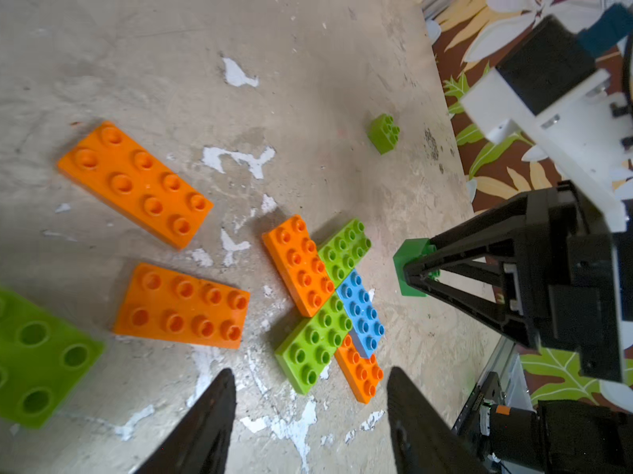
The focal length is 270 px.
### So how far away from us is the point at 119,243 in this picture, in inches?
Its depth is about 5.2 inches.

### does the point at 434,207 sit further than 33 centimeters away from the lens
Yes.

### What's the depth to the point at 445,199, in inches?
Approximately 18.7 inches.

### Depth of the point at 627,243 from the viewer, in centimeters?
About 12.0 centimeters from the camera.

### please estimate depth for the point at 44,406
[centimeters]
The point at 44,406 sits about 9.7 centimeters away.

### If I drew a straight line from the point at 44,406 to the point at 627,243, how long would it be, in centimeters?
Roughly 24.5 centimeters in a straight line.

